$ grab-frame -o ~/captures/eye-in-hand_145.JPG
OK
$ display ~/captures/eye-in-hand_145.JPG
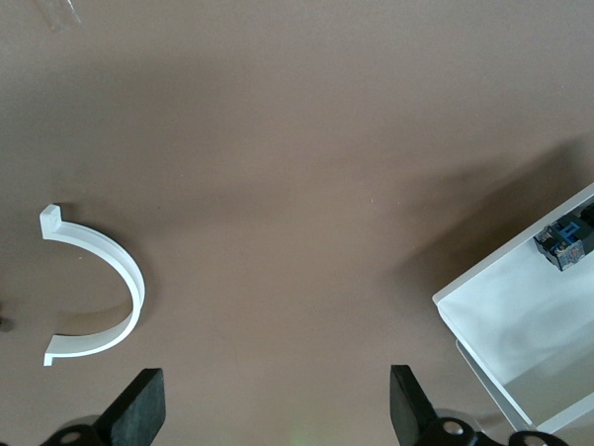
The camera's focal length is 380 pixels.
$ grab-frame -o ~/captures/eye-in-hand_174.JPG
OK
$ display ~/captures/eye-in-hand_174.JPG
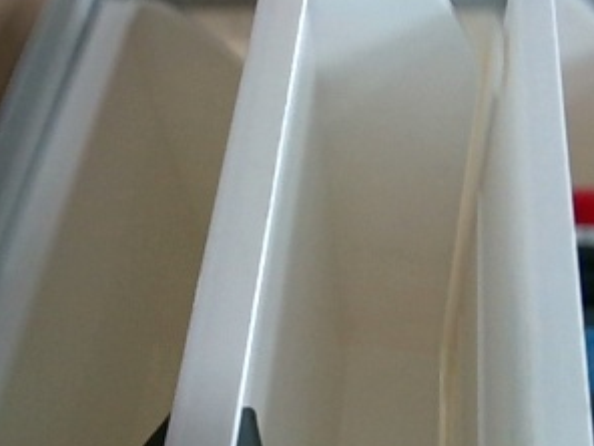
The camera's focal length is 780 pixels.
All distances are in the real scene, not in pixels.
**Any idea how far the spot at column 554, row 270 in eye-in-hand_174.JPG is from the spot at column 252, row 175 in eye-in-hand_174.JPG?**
Around 74 millimeters

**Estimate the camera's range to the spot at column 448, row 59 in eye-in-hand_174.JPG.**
Around 241 millimeters

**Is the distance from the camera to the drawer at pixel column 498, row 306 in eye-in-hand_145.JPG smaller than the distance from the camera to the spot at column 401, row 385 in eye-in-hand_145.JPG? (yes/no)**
No

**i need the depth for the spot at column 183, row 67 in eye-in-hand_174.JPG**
Around 263 millimeters

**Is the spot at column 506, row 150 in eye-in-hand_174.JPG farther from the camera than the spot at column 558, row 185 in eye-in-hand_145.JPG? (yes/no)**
No

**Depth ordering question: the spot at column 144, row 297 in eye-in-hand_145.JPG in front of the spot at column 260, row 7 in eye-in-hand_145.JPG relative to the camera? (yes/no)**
No

